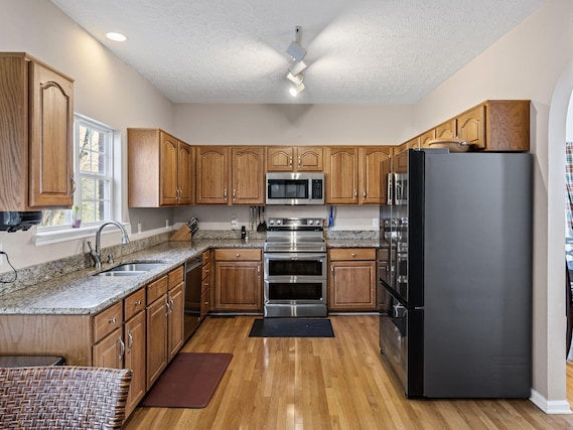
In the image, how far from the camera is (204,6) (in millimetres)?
2642

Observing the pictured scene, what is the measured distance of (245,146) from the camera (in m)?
4.99

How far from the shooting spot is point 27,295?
214 centimetres

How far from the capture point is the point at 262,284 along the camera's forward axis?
4.66 m

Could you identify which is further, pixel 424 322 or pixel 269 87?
pixel 269 87

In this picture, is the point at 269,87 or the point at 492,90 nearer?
the point at 492,90

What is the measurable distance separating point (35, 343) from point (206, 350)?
6.19 ft

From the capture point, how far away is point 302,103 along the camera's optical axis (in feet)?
17.1

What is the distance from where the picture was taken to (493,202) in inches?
105

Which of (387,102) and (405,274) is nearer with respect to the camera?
(405,274)

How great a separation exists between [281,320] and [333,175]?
191 centimetres

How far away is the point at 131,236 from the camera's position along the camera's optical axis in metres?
3.92

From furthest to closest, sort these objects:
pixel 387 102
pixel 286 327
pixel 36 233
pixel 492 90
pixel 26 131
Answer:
pixel 387 102 > pixel 286 327 > pixel 492 90 > pixel 36 233 > pixel 26 131

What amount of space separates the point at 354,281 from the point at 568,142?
3.07m

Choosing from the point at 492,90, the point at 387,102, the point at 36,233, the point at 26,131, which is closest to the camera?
the point at 26,131

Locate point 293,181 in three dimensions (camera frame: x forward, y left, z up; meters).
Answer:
(4.90, -0.09, 0.42)

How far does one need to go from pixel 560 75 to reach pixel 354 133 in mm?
2991

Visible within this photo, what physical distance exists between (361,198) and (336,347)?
2.03 m

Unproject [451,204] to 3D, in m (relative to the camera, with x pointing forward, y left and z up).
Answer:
(2.66, -1.13, 0.07)

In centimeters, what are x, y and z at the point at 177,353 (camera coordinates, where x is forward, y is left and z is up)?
(349, 97, -124)

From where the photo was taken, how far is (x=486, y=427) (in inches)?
92.6

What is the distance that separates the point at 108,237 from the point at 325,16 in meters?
2.50

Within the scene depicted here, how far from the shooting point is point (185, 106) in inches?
208
